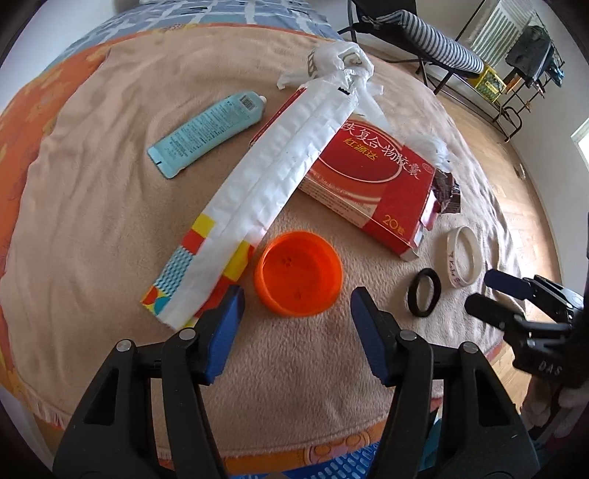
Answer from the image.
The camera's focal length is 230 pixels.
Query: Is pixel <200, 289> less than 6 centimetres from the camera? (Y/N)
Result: N
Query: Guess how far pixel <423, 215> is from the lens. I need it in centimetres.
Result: 15.6 centimetres
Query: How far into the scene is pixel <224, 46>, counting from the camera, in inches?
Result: 8.6 inches
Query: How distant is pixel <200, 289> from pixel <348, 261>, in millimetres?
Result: 96 millimetres
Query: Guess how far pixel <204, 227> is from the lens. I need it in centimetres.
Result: 11.9 centimetres
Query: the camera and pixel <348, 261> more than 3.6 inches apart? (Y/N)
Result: Y
